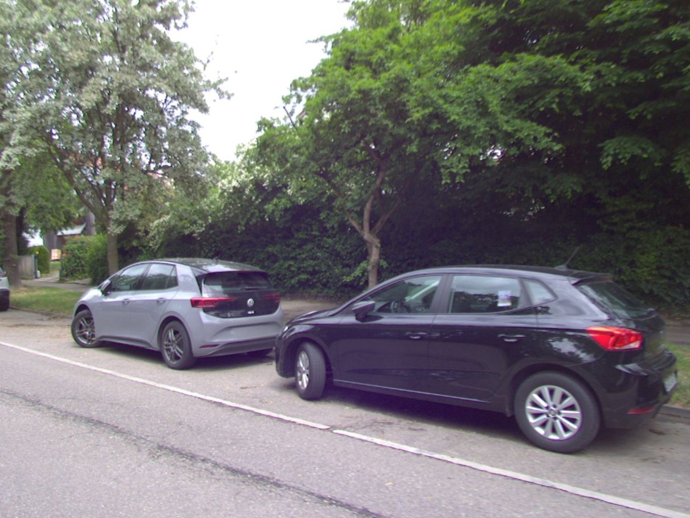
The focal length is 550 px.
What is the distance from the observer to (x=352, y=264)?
16700mm

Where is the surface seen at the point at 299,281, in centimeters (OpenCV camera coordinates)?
(-126, 60, 1509)

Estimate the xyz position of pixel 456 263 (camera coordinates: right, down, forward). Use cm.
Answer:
(240, 9, 1229)

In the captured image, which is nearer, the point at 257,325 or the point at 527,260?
the point at 257,325

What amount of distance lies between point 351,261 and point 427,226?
7.45 ft

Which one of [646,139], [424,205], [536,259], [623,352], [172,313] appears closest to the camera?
[623,352]

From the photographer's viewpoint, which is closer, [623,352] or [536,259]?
[623,352]

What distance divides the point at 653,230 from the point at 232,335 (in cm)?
812

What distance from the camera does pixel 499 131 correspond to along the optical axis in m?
8.64

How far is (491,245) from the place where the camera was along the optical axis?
11.8m

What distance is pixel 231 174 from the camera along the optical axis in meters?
15.9

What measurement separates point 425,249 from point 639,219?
4.16 m

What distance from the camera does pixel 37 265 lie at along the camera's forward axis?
30.6 meters

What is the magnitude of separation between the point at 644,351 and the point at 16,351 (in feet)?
30.6

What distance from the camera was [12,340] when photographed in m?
10.4

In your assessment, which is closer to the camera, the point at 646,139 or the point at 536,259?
the point at 646,139

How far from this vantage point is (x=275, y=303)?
8244 millimetres

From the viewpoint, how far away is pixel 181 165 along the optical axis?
1414cm

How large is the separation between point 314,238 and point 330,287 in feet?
4.44

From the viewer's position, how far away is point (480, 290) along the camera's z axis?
12.0 metres

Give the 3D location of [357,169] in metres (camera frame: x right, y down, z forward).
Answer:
(0.25, -1.92, 12.19)

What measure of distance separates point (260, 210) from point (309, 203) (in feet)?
5.20

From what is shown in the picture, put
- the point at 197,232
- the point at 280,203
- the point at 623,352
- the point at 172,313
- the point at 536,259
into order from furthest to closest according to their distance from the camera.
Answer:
the point at 197,232
the point at 280,203
the point at 536,259
the point at 172,313
the point at 623,352
